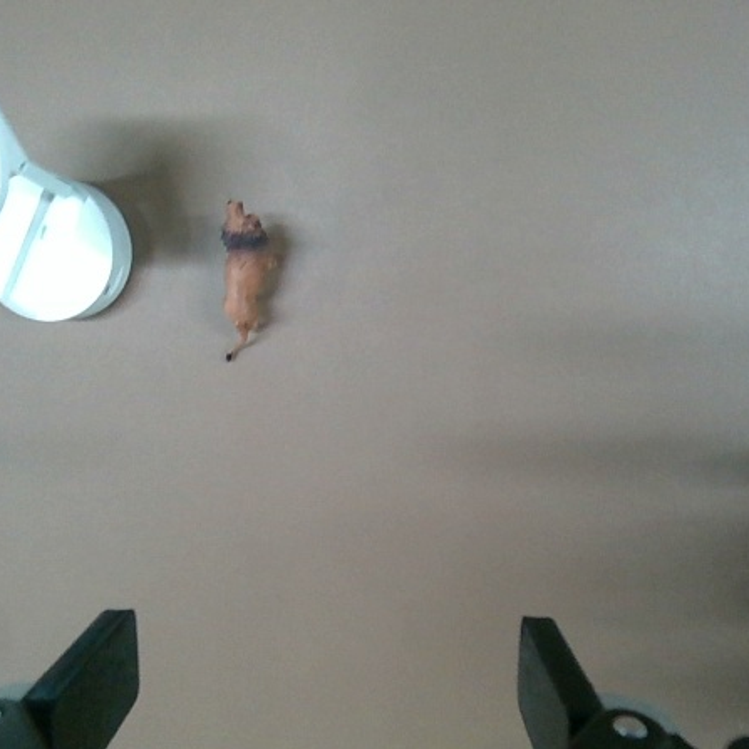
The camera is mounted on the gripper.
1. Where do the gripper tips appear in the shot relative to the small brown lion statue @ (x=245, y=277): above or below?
below
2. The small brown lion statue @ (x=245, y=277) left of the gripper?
yep
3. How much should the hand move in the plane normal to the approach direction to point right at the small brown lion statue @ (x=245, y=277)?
left: 8.6 centimeters, up: 13.3 centimeters
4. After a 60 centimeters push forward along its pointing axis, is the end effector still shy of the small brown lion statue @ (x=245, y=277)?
nope
